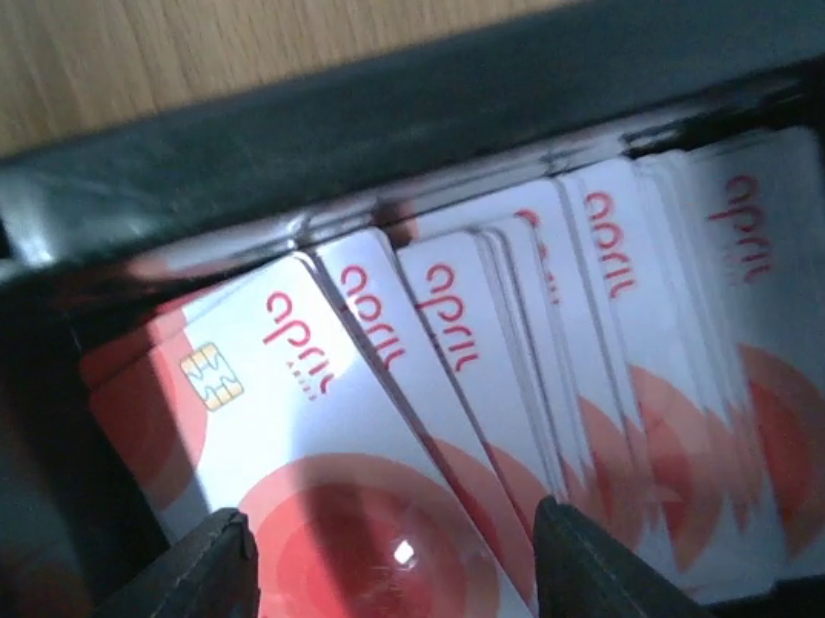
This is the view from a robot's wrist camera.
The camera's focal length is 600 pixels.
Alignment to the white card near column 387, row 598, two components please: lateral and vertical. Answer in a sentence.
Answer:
The end effector points straight at the white card near column 387, row 598 after shifting 0.1 cm to the left and 2.2 cm down.
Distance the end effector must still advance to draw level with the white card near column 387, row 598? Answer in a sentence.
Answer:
Along the tool axis, the white card near column 387, row 598 sits beyond the tool tip by 0.7 cm.
